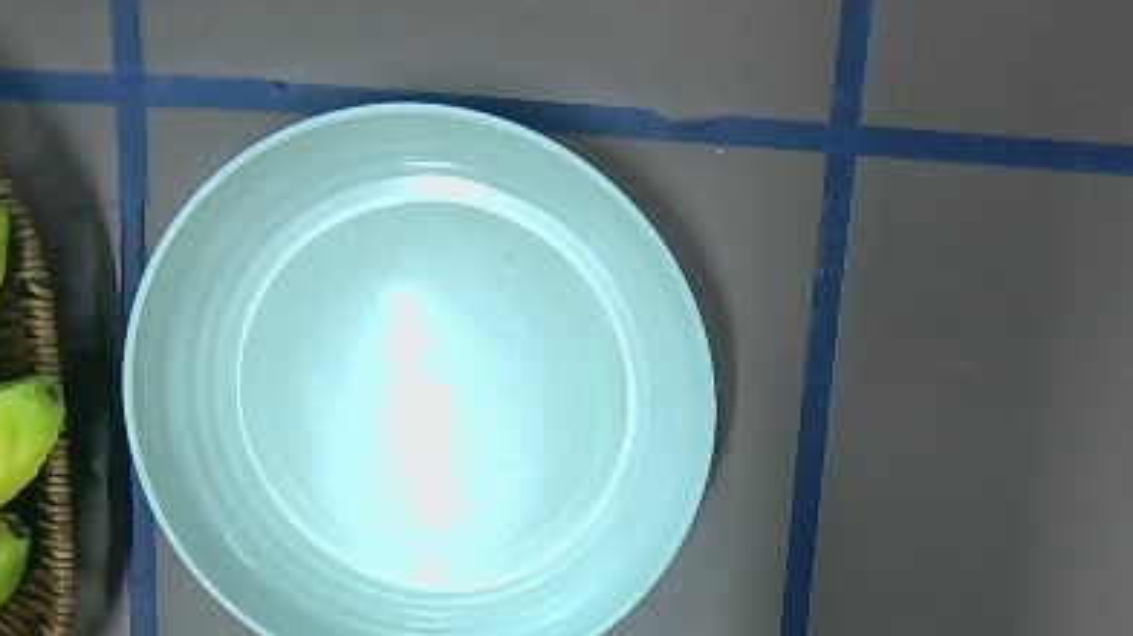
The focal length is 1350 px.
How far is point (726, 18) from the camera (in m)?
0.44
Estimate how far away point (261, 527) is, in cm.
47.6
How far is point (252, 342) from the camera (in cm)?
46.2
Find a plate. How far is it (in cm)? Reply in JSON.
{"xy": [423, 371], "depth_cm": 46.7}
